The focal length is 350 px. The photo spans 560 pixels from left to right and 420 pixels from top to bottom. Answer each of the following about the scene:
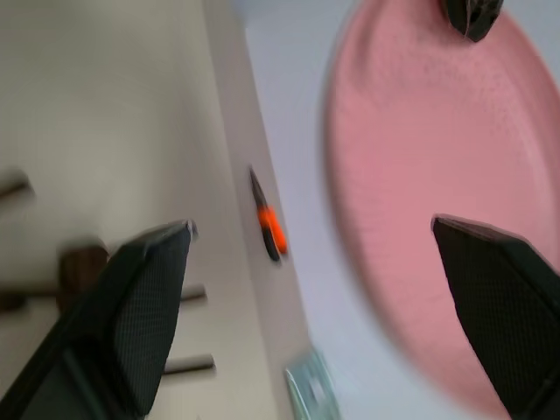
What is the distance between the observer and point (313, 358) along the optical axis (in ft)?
1.812

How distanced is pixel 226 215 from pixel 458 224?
0.364 meters

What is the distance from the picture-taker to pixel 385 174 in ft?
0.544

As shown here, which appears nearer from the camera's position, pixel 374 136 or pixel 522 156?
pixel 374 136

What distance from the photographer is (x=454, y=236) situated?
3.59 inches

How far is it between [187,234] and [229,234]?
334 mm

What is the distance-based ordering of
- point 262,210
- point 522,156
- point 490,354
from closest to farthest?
point 490,354, point 522,156, point 262,210

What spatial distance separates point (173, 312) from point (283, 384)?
41.7 cm

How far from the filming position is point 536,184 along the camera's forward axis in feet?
0.730

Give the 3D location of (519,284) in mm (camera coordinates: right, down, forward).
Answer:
(47, 15, 66)

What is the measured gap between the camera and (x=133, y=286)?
2.55 inches

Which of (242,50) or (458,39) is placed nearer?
(458,39)

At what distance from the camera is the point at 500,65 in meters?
0.215

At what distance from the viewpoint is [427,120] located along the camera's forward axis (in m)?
0.186

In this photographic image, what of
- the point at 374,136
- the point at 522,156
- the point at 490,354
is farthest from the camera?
the point at 522,156

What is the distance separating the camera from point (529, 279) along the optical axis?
6.5cm

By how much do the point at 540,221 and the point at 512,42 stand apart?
117mm

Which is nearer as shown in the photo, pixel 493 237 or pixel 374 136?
pixel 493 237

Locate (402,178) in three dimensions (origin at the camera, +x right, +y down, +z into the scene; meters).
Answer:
(0.064, -0.016, 0.174)

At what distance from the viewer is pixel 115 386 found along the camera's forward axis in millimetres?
61

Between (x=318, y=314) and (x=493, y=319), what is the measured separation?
0.544 m

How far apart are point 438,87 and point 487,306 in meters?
0.154

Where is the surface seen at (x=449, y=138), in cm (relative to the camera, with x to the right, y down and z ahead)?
(9.8, -4.0, 19.4)
